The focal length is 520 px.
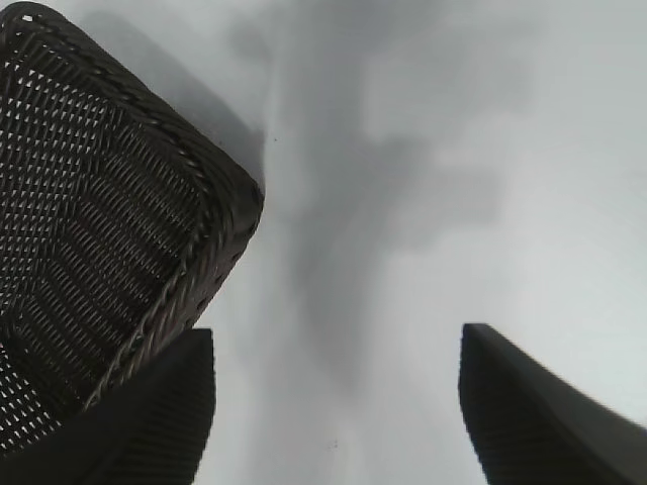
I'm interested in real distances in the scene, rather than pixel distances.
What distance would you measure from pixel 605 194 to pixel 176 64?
275 mm

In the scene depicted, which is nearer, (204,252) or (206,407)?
(206,407)

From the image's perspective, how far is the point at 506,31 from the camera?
0.914 feet

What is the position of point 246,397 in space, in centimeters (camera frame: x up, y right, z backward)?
(-10.1, -4.9, -31.6)

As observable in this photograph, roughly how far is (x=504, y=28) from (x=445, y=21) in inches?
1.28

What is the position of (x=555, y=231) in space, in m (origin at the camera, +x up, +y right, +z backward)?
(0.000, 0.115, -0.262)

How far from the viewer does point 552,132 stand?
0.873 ft

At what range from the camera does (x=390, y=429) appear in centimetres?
28.4

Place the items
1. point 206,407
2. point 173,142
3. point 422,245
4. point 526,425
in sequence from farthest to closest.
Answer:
point 422,245 → point 173,142 → point 206,407 → point 526,425

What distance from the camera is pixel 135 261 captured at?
350 mm

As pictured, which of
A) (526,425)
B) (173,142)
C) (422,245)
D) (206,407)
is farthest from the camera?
(422,245)

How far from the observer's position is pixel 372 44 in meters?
0.30

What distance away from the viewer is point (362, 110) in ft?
1.00

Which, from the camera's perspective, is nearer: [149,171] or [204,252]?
[204,252]

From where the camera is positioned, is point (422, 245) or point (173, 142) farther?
point (422, 245)

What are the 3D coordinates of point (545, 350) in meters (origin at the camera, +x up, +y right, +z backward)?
(-0.059, 0.108, -0.259)

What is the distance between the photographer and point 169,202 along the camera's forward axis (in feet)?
1.12

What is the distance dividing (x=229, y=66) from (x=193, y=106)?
0.04 metres

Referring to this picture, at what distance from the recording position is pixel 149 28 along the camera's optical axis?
36.6cm

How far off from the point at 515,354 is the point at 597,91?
0.684ft

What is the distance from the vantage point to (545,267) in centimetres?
26.2

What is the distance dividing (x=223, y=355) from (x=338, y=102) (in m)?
0.17

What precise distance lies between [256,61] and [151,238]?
5.33 inches
